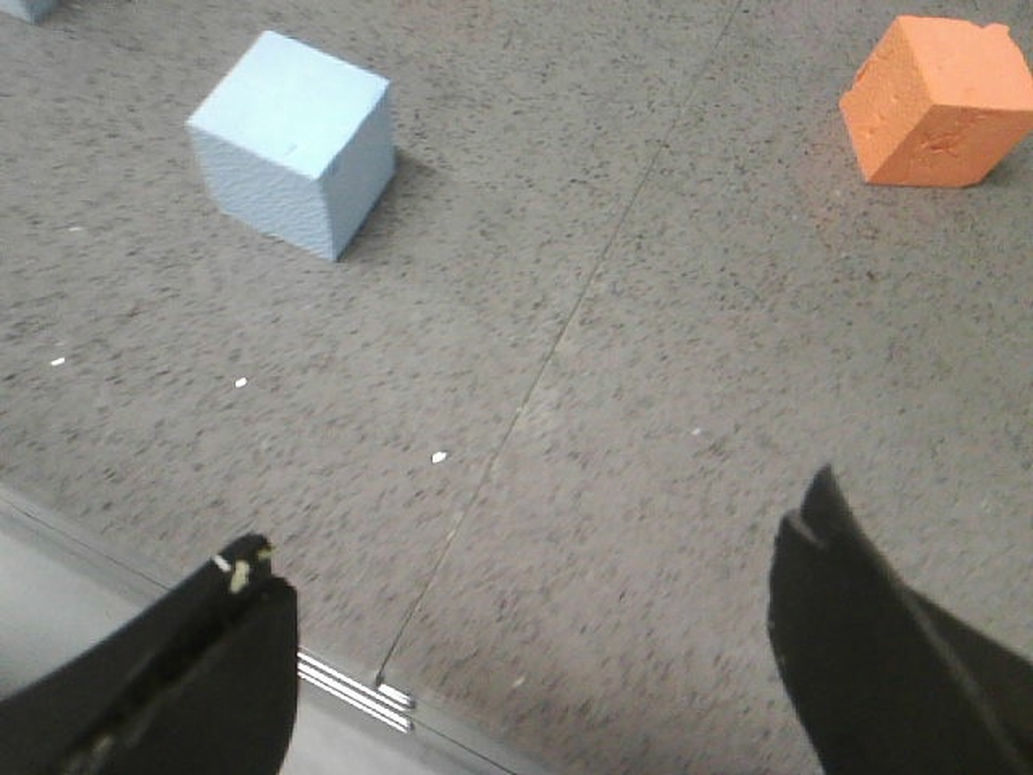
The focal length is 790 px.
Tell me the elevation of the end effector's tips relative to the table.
About 19.5cm.
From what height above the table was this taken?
About 31.2cm.
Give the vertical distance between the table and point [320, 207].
About 4.2cm.
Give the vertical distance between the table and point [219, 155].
About 4.8cm.
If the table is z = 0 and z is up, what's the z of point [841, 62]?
About 0.0cm.
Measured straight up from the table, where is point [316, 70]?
About 6.2cm.
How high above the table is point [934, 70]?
About 5.9cm.
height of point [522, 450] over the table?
About 0.0cm.
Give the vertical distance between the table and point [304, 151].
About 6.1cm.
